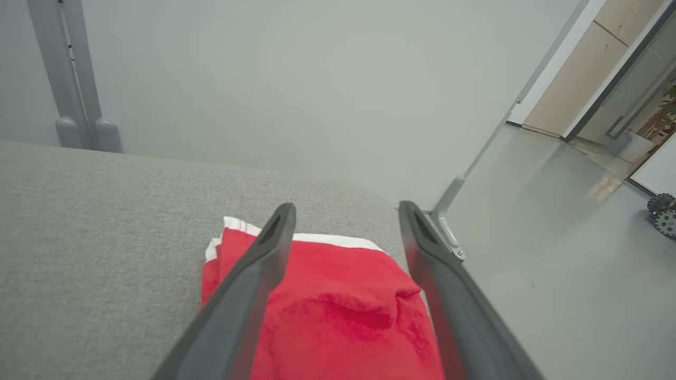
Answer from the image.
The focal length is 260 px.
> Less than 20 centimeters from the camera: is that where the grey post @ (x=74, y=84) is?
No.
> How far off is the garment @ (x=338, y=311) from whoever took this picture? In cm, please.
16.3 centimeters.
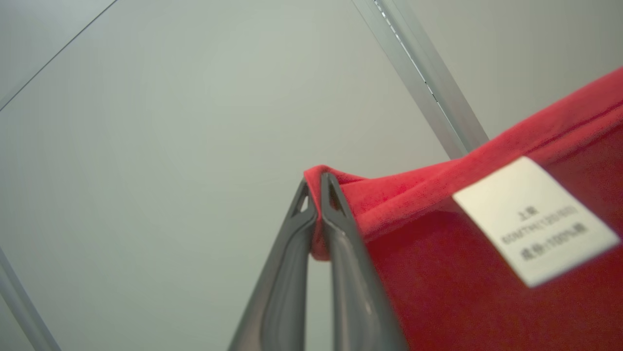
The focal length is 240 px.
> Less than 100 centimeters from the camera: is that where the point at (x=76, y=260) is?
Yes.
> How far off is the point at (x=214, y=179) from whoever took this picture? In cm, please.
47.2 centimeters.
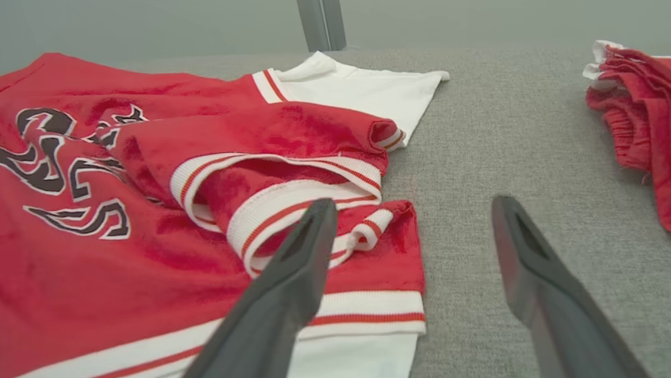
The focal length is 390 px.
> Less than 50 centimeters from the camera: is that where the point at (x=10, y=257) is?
Yes.
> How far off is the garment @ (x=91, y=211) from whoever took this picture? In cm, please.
23.0 centimeters.
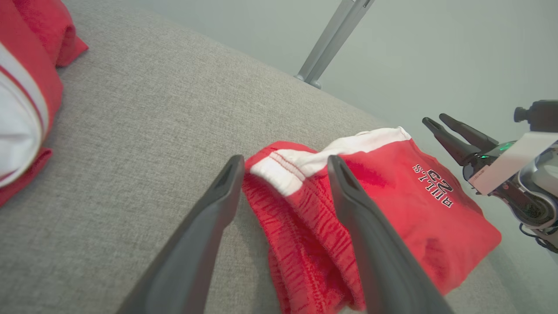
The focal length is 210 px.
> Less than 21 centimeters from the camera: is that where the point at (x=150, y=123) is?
Yes.
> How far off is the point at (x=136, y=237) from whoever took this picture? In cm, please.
10.3 centimeters.
